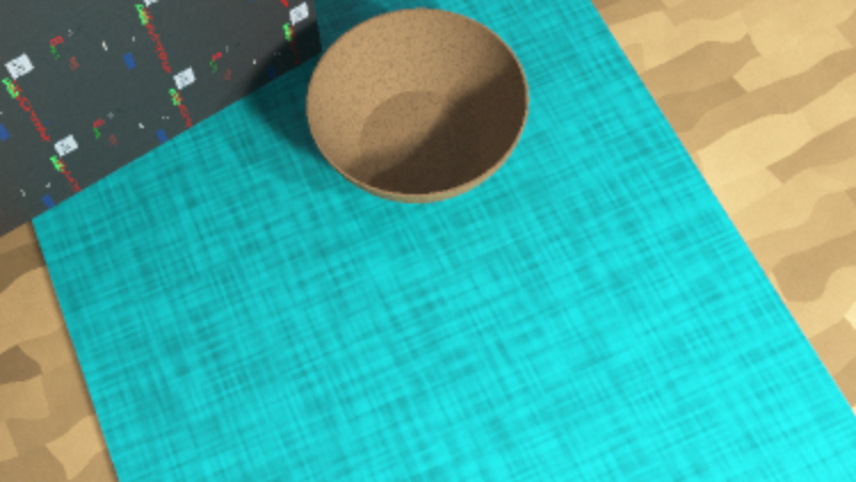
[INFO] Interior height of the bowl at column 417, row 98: 34 mm
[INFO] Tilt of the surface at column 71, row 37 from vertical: 0 degrees
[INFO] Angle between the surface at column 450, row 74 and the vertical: 38 degrees
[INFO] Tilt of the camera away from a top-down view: 26 degrees
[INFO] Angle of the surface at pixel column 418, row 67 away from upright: 37 degrees
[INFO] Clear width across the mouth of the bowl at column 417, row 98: 91 mm
